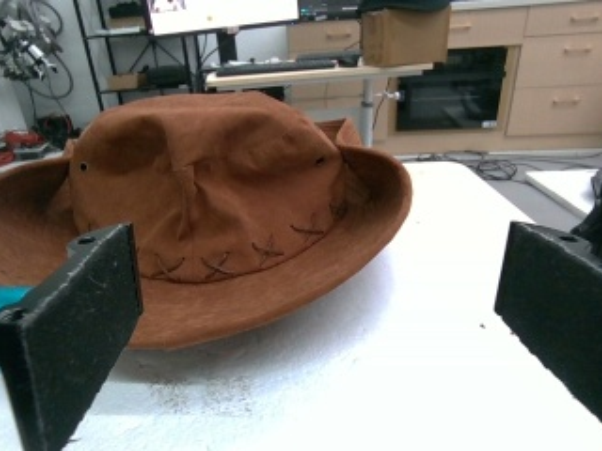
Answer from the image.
### Along the viewing direction, how far away is the spot at 360,258? (Unit: mm)
From the viewpoint of this photo, the spot at 360,258 is 212 millimetres away.

### What's the distance from my viewpoint to the hat located at 196,198? (Unit: mm)
The z-distance from the camera to the hat located at 196,198 is 265 millimetres.

### What's the depth to the spot at 104,369? (Unit: mm)
Measured from the camera, the spot at 104,369 is 77 millimetres away.

### how far the spot at 217,393 from the hat located at 196,198
(Unit: mm)
Straight-line distance, the spot at 217,393 to the hat located at 196,198: 127 millimetres.

### The spot at 34,128 or the spot at 559,168: which one is farther away from the camera?
For the spot at 34,128 versus the spot at 559,168, the deeper object is the spot at 34,128.

### Checking: how far is the spot at 335,64 from my camera right now? (Unit: mm)
From the viewpoint of this photo, the spot at 335,64 is 1602 millimetres away.

